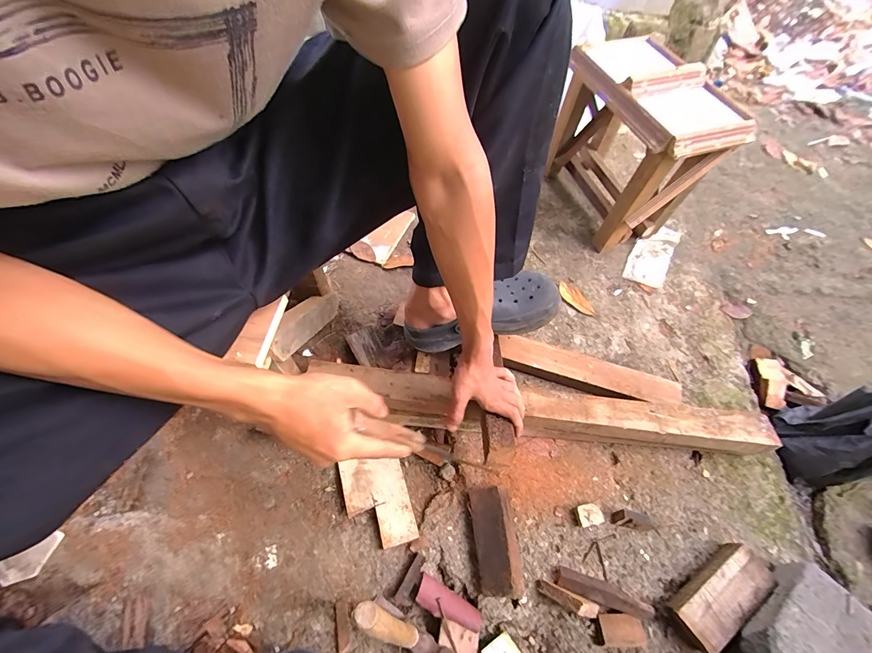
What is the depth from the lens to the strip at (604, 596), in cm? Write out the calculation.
Edge pixels: (554, 570), (653, 617)
True size across the line of sight ≈ 16.5 cm
Size in the image = √((653 - 554)² + (617 - 570)²) = 110 px
Focal length ≈ 370 px
Distance = focal length · true size / size in the image = 370 · 16.5 / 110 = 55.5 cm
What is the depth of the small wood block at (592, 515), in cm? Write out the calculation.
Edge pixels: (577, 518), (603, 513)
True size across the line of sight ≈ 4.3 cm
Size in the image = √((603 - 577)² + (518 - 513)²) = 26 px
Distance = focal length · true size / size in the image = 370 · 4.3 / 26 = 61.2 cm
